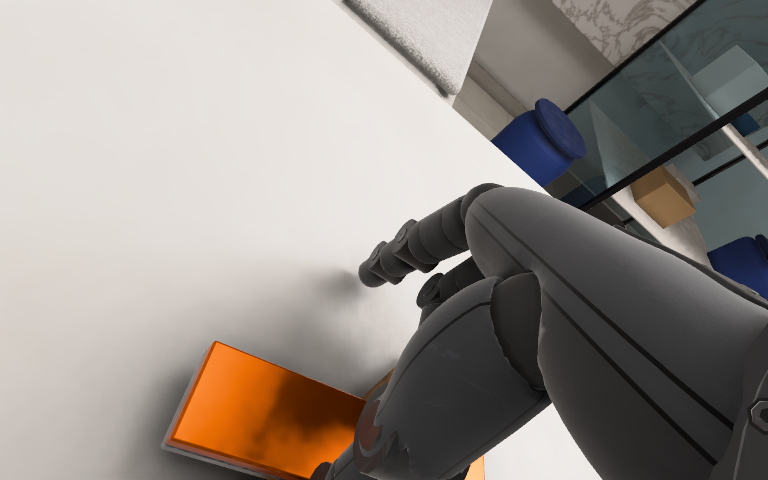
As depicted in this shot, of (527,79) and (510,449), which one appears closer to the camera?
(510,449)

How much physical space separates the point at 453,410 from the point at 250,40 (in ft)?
0.90

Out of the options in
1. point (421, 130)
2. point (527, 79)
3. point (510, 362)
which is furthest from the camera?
point (527, 79)

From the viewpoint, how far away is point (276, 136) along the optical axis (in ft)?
0.80

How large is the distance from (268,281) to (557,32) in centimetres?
272.4

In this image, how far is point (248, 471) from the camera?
0.13 m

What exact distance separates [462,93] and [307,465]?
8.336 ft

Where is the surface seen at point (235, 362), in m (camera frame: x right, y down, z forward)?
(-0.049, 0.041, 0.139)

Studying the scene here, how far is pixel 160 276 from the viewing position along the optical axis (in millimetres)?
165

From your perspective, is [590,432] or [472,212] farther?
[472,212]

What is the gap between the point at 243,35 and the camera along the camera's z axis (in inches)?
10.88

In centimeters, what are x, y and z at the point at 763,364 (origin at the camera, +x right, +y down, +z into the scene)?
(4.6, 1.5, 5.1)

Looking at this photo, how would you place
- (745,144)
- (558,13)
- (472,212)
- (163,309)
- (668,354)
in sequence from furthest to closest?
(558,13) → (745,144) → (163,309) → (472,212) → (668,354)

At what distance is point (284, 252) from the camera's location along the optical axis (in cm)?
20.6

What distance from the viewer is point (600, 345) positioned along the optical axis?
6.3 centimetres

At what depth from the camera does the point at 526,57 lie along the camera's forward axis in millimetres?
2523

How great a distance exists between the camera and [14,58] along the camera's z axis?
0.18 meters

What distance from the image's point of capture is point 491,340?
8.3 cm

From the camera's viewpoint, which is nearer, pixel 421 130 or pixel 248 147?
pixel 248 147

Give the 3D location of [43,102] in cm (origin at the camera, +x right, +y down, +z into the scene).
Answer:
(-14.2, -5.7, 17.4)

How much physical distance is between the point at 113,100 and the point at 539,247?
20.1 centimetres

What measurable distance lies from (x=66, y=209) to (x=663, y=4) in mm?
2695

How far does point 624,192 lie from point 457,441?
6.518 feet
